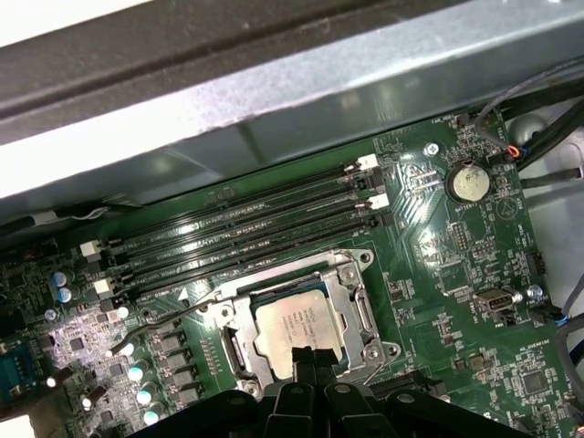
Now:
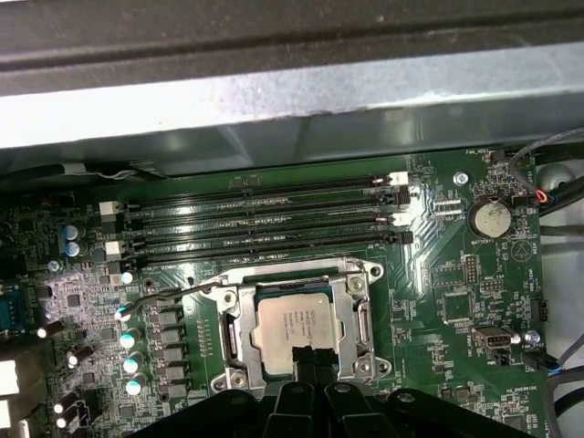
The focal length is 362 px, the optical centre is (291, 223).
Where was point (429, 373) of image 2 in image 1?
[439, 347]
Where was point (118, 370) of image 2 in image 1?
[133, 404]
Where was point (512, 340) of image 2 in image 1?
[514, 299]
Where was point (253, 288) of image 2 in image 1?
[247, 298]
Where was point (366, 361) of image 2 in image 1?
[373, 348]
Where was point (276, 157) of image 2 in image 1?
[241, 166]
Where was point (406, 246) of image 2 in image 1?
[390, 227]
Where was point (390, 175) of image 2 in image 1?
[358, 160]
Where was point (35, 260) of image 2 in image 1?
[31, 312]
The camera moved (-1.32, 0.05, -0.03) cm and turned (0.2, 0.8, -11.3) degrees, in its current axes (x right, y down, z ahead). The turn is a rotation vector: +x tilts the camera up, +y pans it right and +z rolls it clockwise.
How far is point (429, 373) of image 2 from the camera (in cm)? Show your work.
Match in image 1: (439, 347)
Lens distortion: small
Corrected for the turn = (439, 347) rotated by (-0.2, -0.8, 11.3) degrees = (406, 374)
Shift in x = 406 - 429 = -23 px
Pixels from centre = 406 - 291 = 115 px
Depth = (focal length * move right - pixels from centre * move ahead) / shift = (362 * (-1.32) - 115 * (-0.03)) / (-23) = (-477.84 - (-3.45)) / (-23) = -474.39 / (-23) = 20.6 cm
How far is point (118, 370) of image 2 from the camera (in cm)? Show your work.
Match in image 1: (133, 404)
Lens distortion: small
Corrected for the turn = (133, 404) rotated by (-0.2, -0.8, 11.3) degrees = (94, 372)
Shift in x = 94 - 118 = -24 px
Pixels from centre = 94 - 291 = -197 px
Depth = (focal length * move right - pixels from centre * move ahead) / shift = (362 * (-1.32) - (-197) * (-0.03)) / (-24) = (-477.84 - 5.91) / (-24) = -483.75 / (-24) = 20.2 cm
